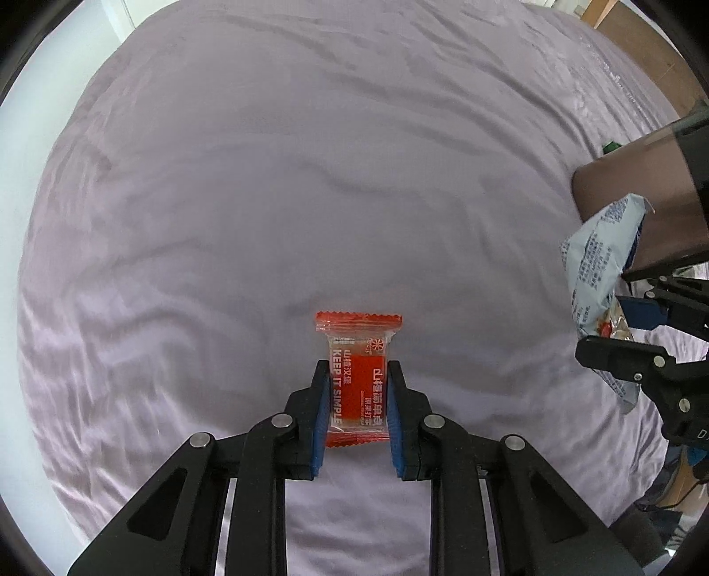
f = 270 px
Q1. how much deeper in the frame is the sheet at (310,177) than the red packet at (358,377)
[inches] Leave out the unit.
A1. 1.6

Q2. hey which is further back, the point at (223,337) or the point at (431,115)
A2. point at (431,115)

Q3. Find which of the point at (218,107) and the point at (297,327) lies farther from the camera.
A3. point at (218,107)

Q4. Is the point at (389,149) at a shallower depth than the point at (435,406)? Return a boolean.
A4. false

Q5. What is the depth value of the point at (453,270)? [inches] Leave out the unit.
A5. 5.9

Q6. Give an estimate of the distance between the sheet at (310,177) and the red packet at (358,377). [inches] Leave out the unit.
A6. 4.5

